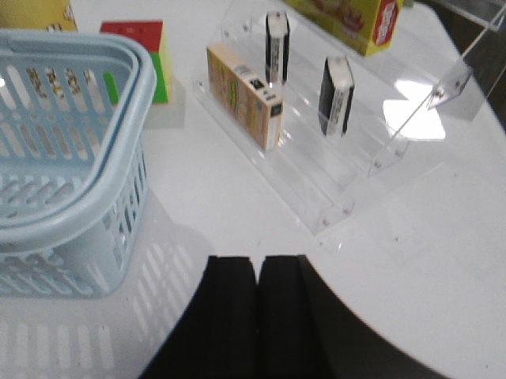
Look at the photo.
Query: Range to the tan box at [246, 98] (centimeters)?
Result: The depth is 50.5 cm.
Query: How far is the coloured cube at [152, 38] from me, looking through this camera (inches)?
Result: Roughly 21.4 in.
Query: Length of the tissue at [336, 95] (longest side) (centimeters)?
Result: 8.3 cm or so.
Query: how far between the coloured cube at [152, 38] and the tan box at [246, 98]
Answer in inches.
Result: They're about 6.4 in apart.
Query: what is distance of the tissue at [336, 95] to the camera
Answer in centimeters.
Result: The depth is 40.0 cm.
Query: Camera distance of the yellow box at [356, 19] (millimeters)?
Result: Depth: 418 mm.
